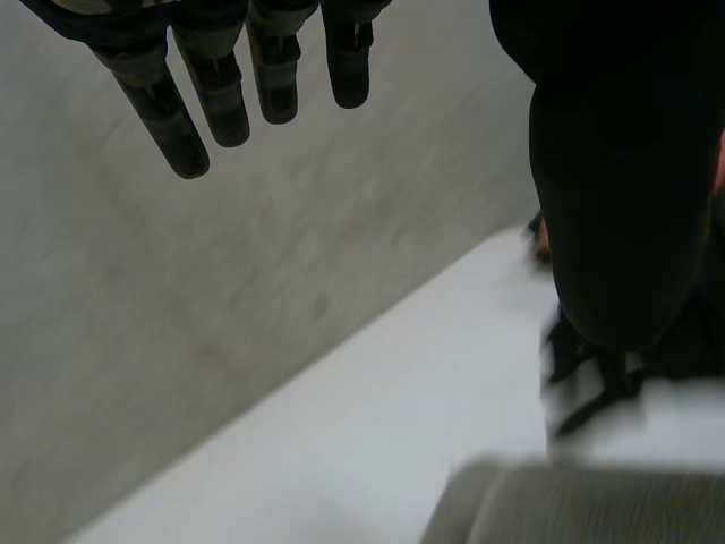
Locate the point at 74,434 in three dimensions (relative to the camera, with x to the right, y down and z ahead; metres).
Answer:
(-0.344, 0.189, 0.523)

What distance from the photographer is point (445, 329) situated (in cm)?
61.0

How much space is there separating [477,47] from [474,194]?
1.031ft

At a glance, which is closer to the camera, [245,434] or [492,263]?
[245,434]

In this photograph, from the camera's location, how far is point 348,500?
37.9 centimetres

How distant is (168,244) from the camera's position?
0.587 metres

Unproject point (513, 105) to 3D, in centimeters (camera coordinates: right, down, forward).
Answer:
(33.6, -38.1, 99.1)

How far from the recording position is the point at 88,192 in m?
0.537

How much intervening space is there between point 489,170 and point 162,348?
71.7 cm

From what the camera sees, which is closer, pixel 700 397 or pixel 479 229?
pixel 700 397

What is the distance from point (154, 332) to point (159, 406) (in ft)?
0.316

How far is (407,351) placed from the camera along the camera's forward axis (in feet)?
1.948

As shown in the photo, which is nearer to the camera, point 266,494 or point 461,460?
point 461,460

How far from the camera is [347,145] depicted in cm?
74.5

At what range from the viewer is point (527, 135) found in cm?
101.5

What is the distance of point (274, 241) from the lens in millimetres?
671

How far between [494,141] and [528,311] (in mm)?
528

